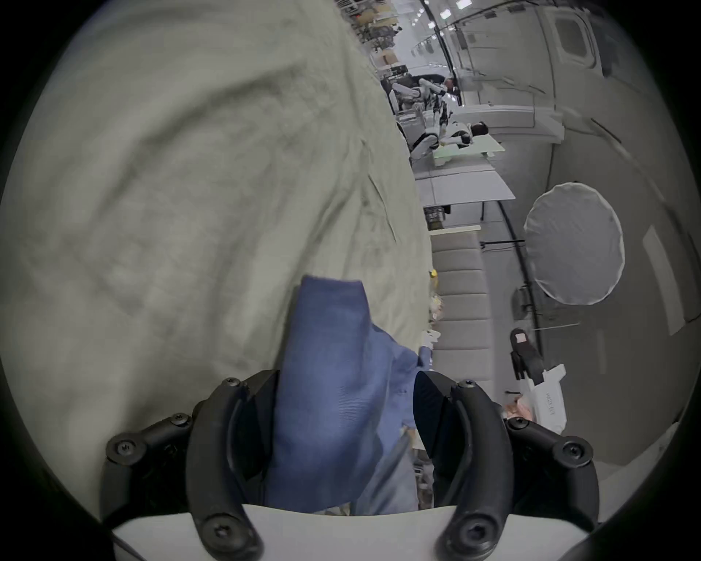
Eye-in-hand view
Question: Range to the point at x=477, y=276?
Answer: about 1098 mm

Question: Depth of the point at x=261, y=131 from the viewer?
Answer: about 89 mm

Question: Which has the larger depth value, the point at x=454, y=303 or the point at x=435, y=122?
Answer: the point at x=435, y=122

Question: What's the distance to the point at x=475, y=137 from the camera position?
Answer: about 3104 mm

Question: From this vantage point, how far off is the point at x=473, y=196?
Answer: about 2534 mm

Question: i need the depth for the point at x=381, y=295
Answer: about 271 mm

